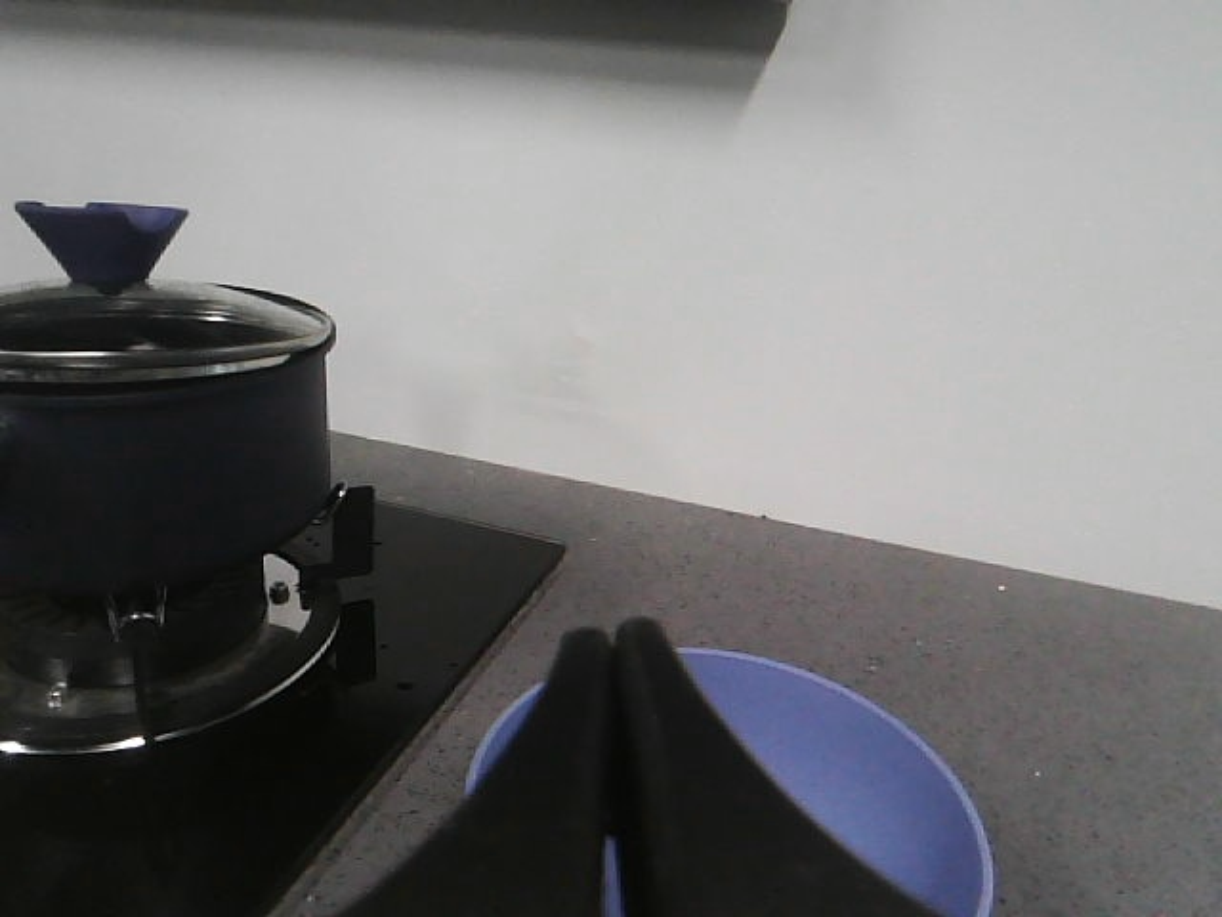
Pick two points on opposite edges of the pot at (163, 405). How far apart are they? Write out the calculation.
Real size ~ 15.0 cm
Edge pixels: (167, 209), (167, 585)
Size in the image = 585 - 209 = 376 px
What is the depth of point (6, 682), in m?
0.380
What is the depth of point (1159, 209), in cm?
49.7
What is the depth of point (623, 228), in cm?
58.8
